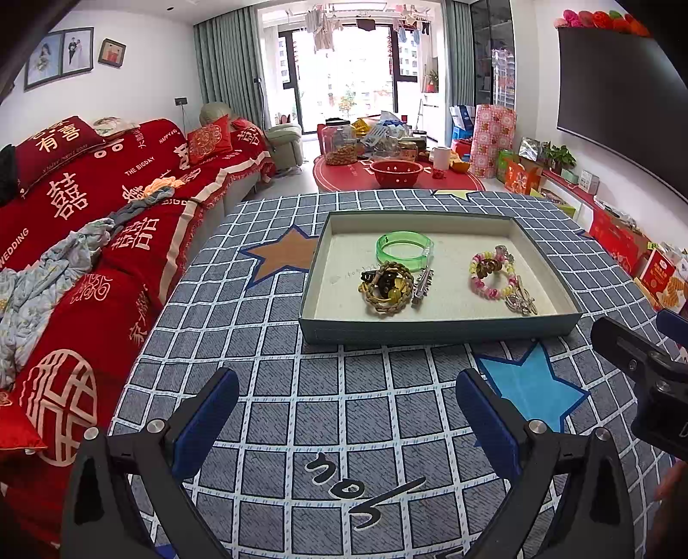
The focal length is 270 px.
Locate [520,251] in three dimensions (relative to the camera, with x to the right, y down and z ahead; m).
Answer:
(0.255, -0.063, 0.327)

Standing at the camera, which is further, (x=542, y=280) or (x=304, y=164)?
(x=304, y=164)

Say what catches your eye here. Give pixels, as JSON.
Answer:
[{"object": "red-covered sofa", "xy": [86, 206]}]

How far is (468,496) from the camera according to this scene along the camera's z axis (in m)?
0.129

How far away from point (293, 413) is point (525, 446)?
0.572 ft

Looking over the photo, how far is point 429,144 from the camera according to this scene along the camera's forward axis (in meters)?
3.392

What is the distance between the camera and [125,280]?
0.618m

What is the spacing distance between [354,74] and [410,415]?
15.947 ft

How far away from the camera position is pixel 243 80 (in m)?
2.221

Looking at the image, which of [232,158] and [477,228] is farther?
[232,158]

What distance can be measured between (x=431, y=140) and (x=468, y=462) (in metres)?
4.382

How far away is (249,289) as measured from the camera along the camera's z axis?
1.015 ft

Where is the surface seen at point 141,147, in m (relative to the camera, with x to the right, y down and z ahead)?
(-1.397, -0.998, 1.182)

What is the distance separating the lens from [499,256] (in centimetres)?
29.0

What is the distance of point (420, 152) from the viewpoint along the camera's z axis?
1115mm

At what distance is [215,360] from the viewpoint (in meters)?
0.233

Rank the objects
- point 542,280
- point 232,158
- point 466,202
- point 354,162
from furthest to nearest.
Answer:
point 232,158 > point 354,162 > point 466,202 > point 542,280

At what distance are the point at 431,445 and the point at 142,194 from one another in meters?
1.601
